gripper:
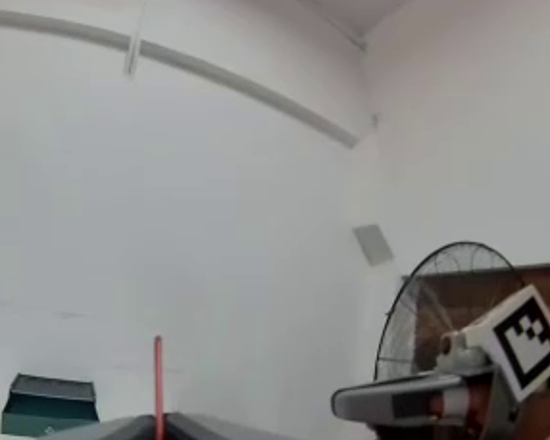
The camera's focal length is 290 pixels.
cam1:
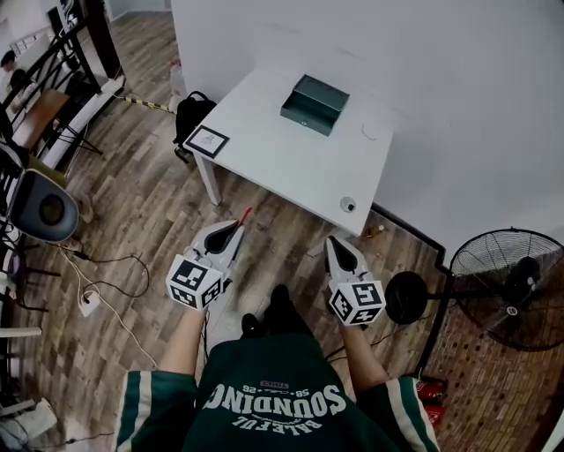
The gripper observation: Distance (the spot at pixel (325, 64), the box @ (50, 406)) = 2.1 metres.
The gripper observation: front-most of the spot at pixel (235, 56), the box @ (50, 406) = The box @ (50, 406).
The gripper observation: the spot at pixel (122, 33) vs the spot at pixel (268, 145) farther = The spot at pixel (268, 145).
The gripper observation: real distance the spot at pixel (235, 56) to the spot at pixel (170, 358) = 1.3 metres.
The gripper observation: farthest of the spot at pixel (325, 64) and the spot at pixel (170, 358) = The spot at pixel (325, 64).
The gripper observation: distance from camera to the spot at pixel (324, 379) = 1.3 metres.
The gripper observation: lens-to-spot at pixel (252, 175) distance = 1.3 metres.
